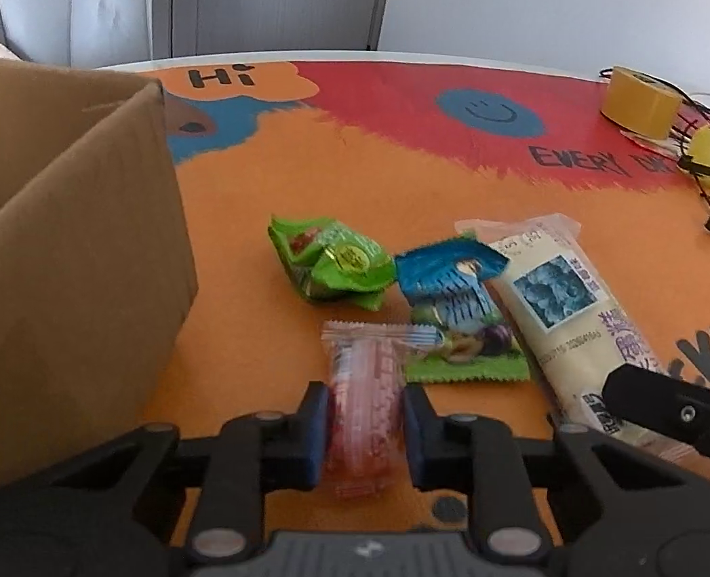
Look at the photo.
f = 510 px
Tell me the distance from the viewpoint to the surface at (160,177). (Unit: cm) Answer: 12.3 centimeters.
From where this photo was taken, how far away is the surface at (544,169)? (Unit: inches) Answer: 13.1 inches.
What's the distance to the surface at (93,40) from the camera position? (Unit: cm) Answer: 67.4 centimeters.
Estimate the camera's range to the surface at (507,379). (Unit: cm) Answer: 18.5 centimeters.
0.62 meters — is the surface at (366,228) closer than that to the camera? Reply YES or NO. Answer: YES.
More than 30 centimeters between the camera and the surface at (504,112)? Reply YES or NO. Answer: YES.
